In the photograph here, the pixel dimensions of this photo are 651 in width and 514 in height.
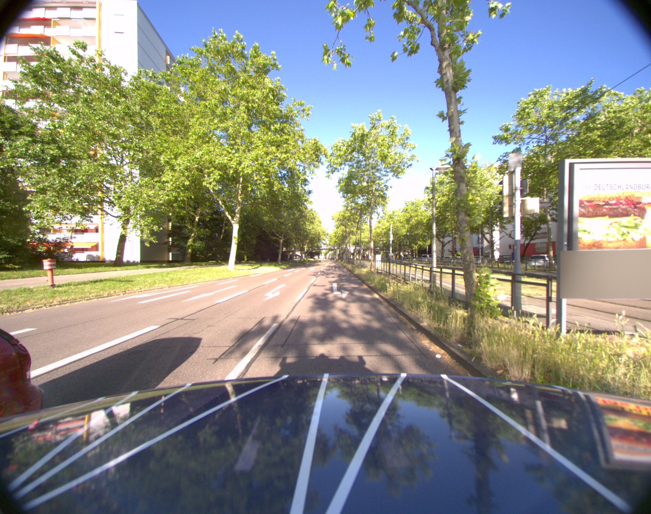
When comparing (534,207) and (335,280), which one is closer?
(534,207)

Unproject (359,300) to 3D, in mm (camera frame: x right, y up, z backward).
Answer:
(1256, -1554, -8757)

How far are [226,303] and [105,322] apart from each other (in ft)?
11.2

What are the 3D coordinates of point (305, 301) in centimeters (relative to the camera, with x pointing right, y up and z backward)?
(-82, -161, -881)

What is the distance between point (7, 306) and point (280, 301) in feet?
29.1

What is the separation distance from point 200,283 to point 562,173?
17.4 m

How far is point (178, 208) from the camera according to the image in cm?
2494

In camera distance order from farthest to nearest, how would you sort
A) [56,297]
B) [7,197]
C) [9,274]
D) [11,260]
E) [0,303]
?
[7,197] → [11,260] → [9,274] → [56,297] → [0,303]

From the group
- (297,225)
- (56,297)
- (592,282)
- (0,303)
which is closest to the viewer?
(592,282)

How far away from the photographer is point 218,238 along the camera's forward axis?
3826 cm

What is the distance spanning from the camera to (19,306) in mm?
7742

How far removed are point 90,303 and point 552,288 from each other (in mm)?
14310

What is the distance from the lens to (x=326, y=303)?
27.3ft

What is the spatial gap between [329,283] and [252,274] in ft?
35.3

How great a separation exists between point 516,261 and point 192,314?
30.2 feet

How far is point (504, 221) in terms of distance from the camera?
5.78 meters

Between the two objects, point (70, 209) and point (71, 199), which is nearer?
point (70, 209)

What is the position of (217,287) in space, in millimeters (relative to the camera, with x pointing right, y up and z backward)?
(-6676, -1696, -13982)

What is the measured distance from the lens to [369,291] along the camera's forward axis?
1050 cm

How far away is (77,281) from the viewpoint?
12.7m

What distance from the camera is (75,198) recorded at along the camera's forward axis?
14.9 m

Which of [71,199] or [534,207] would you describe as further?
[71,199]

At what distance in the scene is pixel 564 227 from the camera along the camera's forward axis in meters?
3.22
